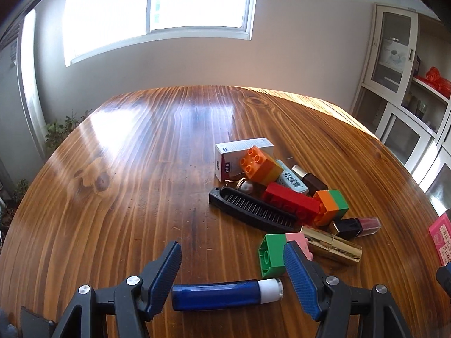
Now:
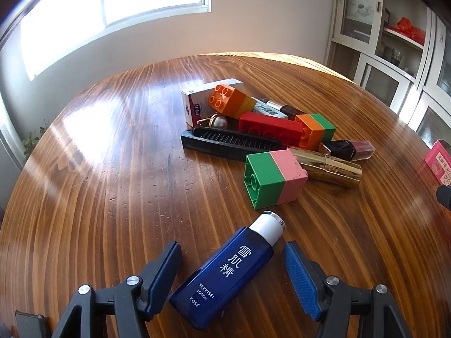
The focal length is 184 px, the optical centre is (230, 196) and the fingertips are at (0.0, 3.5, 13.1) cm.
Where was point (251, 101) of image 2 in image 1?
[278, 169]
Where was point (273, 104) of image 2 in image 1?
[297, 170]
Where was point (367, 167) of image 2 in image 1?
[369, 242]
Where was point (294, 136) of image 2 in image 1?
[310, 213]
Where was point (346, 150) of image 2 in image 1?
[353, 229]
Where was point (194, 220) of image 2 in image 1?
[210, 278]
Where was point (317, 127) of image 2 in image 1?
[333, 206]
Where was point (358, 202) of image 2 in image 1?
[352, 278]
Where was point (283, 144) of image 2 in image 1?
[299, 219]
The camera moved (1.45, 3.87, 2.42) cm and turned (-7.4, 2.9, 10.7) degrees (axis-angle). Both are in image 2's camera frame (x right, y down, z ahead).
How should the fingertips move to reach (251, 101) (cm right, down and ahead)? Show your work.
Same point in image 1: (278, 169)
Lens distortion: too large to triangulate
Depth by eye ≈ 18.8 cm
Right of the camera ≈ 2.3 cm
Down from the camera ≈ -10.8 cm
From the fingertips = (right, down, depth) − fingertips = (2.3, -10.8, 18.8) − (0.0, 3.5, 13.1) = (2.3, -14.3, 5.7) cm
If I closed now, would that point be between the fingertips? no
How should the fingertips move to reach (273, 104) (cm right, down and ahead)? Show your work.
Same point in image 1: (297, 170)
Lens distortion: too large to triangulate
Depth by eye ≈ 22.0 cm
Right of the camera ≈ 5.7 cm
Down from the camera ≈ -12.3 cm
From the fingertips = (right, down, depth) − fingertips = (5.7, -12.3, 22.0) − (0.0, 3.5, 13.1) = (5.7, -15.8, 8.9) cm
If I closed now, would that point be between the fingertips? no
